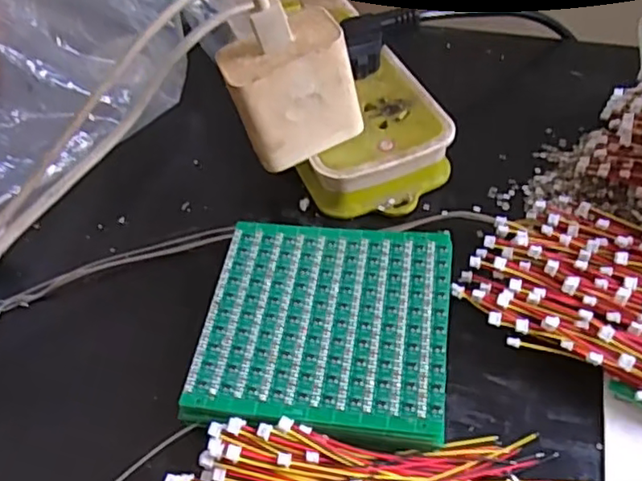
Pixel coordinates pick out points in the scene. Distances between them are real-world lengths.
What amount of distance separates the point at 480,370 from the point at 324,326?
0.222 ft

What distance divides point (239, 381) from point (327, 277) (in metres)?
0.06

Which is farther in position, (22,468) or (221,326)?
(22,468)

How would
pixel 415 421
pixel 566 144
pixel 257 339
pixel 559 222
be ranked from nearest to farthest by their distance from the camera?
pixel 415 421, pixel 257 339, pixel 559 222, pixel 566 144

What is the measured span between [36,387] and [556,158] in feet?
0.97

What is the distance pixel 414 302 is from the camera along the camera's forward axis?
256 millimetres

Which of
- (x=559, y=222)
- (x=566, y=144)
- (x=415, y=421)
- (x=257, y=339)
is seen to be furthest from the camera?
(x=566, y=144)

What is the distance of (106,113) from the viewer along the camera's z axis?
12.65 inches

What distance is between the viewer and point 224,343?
0.823 ft

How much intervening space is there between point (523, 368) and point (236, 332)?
12.0 cm

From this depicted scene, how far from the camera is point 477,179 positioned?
32.4 cm

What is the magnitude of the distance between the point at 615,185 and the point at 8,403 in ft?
1.05

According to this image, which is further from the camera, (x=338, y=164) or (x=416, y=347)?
(x=338, y=164)

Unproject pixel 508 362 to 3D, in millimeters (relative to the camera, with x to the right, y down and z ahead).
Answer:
(79, 51, 258)

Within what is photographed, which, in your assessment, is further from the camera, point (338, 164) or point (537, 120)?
point (537, 120)

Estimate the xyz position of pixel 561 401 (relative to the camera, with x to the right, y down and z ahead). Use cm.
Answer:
(9.6, 6.4, 24.5)

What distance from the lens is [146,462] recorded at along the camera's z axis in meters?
0.24

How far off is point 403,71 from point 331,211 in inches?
3.57

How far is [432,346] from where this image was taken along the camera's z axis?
0.24m

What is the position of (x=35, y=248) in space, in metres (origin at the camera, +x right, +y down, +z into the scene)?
(-0.149, 0.004, 0.319)

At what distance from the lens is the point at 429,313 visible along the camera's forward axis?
25.2 cm

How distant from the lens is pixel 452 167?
329 mm

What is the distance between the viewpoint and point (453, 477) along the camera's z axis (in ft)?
0.73
